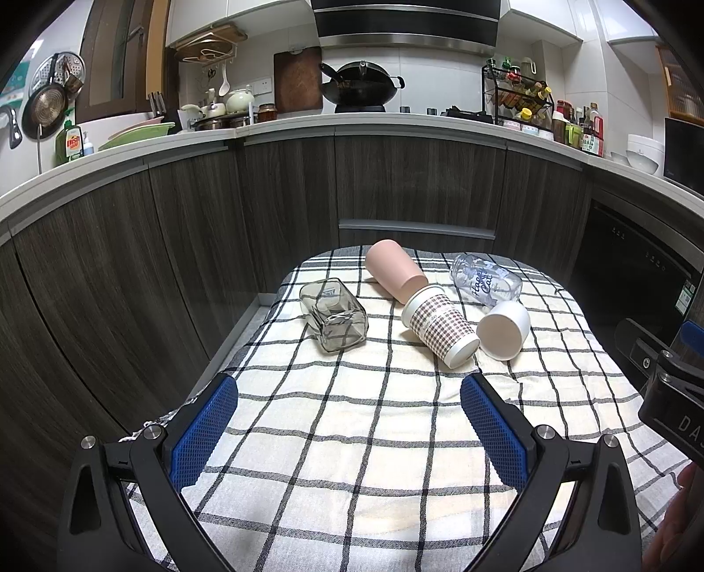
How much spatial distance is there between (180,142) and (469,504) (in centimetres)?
91.7

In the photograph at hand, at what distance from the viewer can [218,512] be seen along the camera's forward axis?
0.526ft

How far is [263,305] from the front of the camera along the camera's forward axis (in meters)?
1.26

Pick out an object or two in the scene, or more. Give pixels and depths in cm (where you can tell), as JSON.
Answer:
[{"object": "checked cloth", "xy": [352, 440], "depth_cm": 23.8}, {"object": "square smoky glass", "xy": [335, 315]}]

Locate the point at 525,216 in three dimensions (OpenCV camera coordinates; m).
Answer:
(0.662, -0.311, 0.826)

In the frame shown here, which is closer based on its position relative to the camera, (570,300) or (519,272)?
(570,300)

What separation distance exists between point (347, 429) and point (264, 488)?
0.337 feet

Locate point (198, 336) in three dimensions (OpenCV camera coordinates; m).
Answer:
(-0.493, 0.122, 0.779)

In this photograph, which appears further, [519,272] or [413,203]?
[413,203]

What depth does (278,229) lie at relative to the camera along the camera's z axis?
1.02m

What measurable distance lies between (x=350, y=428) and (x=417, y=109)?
1.48 m

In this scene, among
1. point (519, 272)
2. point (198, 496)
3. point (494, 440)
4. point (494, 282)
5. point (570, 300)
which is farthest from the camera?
point (519, 272)

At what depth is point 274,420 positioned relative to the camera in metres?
0.26

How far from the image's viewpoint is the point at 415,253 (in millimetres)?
595

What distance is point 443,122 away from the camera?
27.16 inches

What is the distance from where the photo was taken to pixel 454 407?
0.26 metres

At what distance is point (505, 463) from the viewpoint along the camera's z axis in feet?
0.21

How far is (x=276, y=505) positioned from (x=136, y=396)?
1.886ft
